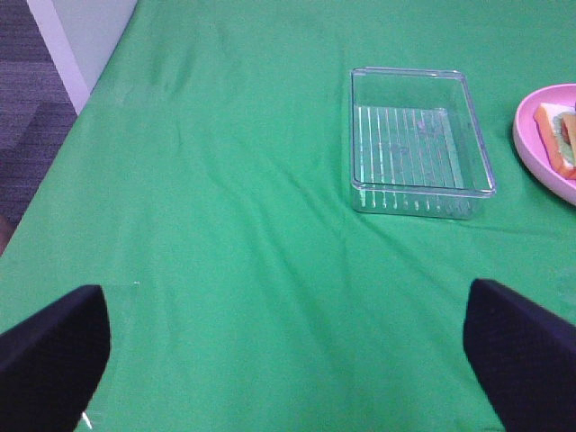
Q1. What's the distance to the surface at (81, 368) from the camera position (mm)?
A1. 105

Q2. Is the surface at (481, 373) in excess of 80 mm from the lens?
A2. yes

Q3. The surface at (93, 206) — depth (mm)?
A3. 454

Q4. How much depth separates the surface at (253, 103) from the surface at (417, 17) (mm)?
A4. 138

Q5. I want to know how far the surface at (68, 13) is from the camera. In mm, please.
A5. 511

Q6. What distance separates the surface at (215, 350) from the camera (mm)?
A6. 362

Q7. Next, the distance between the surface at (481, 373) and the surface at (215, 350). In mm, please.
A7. 282

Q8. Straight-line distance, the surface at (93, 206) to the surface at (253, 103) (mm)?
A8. 230

